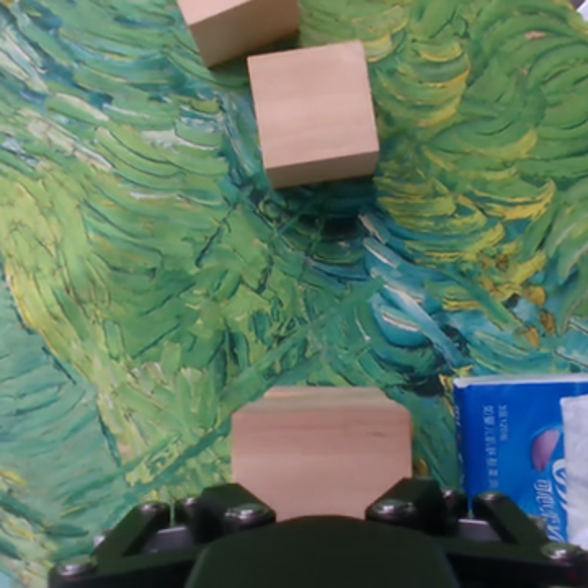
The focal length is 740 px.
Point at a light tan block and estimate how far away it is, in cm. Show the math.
Location: (312, 89)
Opposite edges: (305, 50), (324, 180)
Span in pixels = sqrt((324 - 305)^2 + (180 - 50)^2) = 131 px
Actual span: about 6.9 cm
Distance from the camera = focal length * actual span / span in pixels = 740 * 6.9 / 131 = 39.0 cm
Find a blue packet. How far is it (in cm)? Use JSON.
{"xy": [508, 407], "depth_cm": 37.7}
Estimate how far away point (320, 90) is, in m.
0.379
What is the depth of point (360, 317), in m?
0.425
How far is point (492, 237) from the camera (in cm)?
43.0
